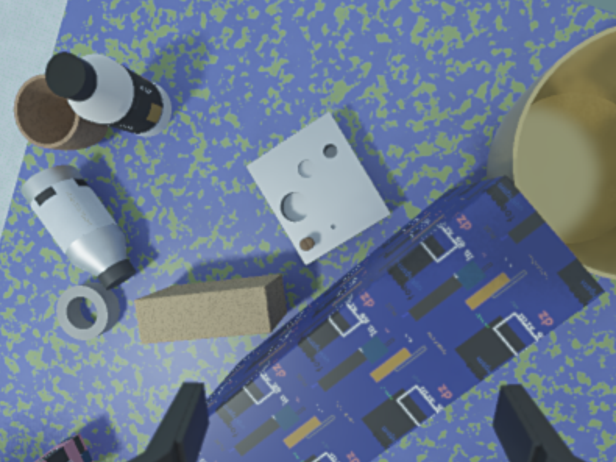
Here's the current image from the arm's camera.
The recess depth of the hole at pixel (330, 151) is 18 mm.
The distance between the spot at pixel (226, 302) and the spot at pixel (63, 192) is 174 mm.
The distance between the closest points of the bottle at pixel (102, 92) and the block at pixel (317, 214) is 92 mm.
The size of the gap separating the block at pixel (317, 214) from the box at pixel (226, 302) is 29 mm.
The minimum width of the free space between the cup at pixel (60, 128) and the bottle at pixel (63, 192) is 12 mm.
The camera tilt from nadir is 10°.
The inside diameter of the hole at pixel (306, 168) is 15 mm.
